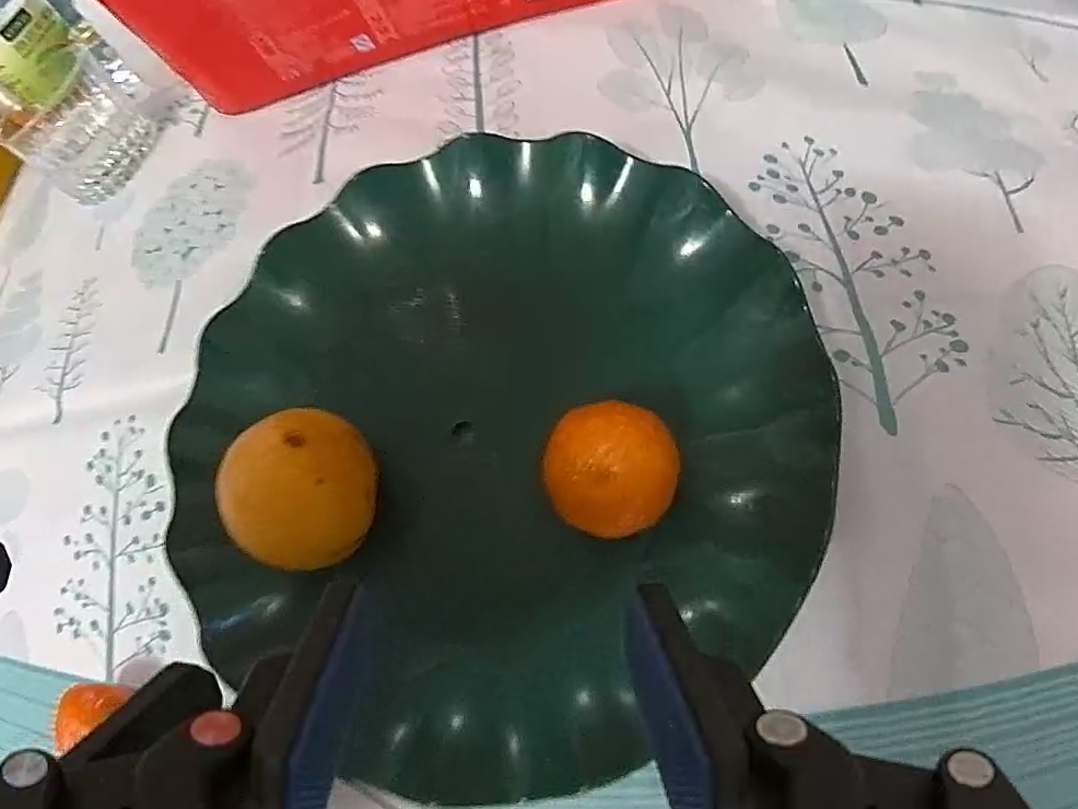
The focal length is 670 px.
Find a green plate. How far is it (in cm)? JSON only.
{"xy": [471, 292], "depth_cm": 25.2}
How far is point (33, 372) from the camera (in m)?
0.34
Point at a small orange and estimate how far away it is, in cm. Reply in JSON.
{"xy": [611, 465], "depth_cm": 18.3}
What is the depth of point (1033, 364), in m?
0.19
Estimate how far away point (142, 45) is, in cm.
35.7
